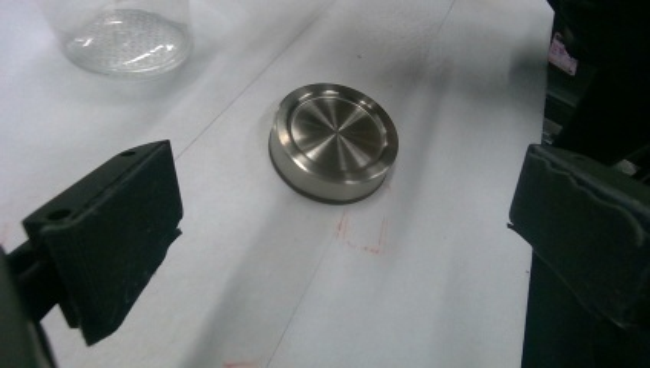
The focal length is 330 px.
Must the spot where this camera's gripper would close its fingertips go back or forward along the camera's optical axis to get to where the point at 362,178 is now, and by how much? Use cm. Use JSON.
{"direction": "forward", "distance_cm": 6.8}

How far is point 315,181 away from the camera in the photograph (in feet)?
0.556

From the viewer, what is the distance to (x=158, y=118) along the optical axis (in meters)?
0.185

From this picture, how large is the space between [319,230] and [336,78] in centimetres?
11.6

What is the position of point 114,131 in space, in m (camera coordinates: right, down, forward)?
(-0.112, -0.028, 0.175)

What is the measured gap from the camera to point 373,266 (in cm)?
17.0

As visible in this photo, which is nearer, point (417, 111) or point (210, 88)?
point (210, 88)

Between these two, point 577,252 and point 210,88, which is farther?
point 210,88

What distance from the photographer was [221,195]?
0.558 feet

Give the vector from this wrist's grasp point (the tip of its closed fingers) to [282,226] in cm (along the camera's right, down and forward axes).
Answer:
(-2.6, 2.6, 6.2)

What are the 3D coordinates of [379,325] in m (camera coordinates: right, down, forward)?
(0.025, 0.066, 0.155)

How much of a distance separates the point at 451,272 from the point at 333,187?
3.08 inches

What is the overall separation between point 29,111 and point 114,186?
160 millimetres

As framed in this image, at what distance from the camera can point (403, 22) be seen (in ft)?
0.956

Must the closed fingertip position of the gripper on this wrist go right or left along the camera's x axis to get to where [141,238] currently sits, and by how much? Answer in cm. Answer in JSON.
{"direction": "left", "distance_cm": 4.2}

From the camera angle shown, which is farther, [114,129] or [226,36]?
[226,36]

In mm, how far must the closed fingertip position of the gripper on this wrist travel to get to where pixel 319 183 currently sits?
63

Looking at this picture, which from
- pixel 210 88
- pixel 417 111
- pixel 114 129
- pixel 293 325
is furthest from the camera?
pixel 417 111

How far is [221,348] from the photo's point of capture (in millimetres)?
136

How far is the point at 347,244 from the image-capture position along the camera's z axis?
0.172m

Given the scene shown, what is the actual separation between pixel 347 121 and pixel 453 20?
0.202 metres

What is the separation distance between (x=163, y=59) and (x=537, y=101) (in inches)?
11.36

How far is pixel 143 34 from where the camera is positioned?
8.43 inches

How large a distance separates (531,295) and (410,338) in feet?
0.255

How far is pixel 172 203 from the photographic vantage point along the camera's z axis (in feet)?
0.252

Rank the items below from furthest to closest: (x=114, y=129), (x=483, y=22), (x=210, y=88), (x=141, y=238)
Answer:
(x=483, y=22), (x=210, y=88), (x=114, y=129), (x=141, y=238)

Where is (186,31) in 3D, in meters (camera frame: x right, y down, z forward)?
(-0.094, -0.104, 0.224)
